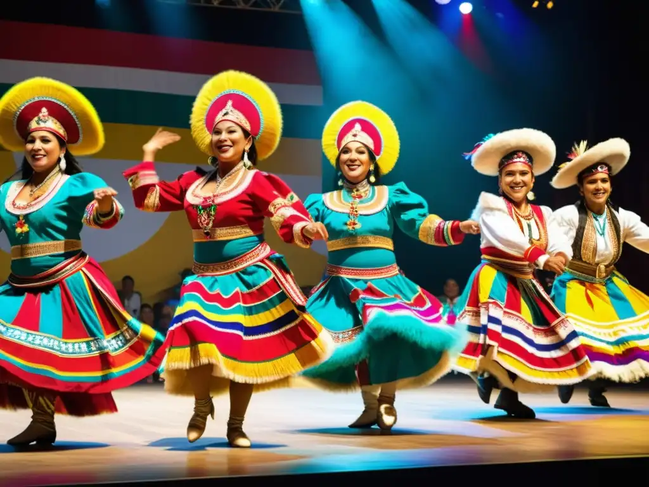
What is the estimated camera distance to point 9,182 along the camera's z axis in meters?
4.18

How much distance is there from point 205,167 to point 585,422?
4.46m

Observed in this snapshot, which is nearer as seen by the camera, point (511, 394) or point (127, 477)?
point (127, 477)

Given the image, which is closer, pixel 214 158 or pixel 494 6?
pixel 214 158

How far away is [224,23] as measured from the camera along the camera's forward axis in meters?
8.06

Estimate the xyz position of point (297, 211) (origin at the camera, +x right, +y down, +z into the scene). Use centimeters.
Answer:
(-11, -13, 389)

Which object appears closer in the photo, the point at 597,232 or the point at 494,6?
the point at 597,232

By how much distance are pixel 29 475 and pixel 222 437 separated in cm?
125

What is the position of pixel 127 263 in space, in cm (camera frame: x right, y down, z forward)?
(-166, 17, 804)

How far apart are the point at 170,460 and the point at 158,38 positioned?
5266mm

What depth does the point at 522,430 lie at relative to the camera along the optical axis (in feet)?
14.3

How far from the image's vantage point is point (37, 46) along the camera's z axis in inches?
300

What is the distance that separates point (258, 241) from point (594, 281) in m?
2.46

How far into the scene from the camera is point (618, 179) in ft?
28.5

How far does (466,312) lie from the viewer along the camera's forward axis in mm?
4969

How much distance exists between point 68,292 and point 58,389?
421mm

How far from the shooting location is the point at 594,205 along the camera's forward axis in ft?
18.4

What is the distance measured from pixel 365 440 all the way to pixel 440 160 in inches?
205

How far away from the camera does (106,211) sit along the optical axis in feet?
12.8

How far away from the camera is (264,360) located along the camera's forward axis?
3734 millimetres

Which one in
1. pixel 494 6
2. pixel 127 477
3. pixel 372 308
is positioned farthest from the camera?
pixel 494 6

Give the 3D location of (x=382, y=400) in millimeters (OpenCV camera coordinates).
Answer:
(269, 728, 4422)

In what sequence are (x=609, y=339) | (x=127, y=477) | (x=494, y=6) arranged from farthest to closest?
(x=494, y=6), (x=609, y=339), (x=127, y=477)
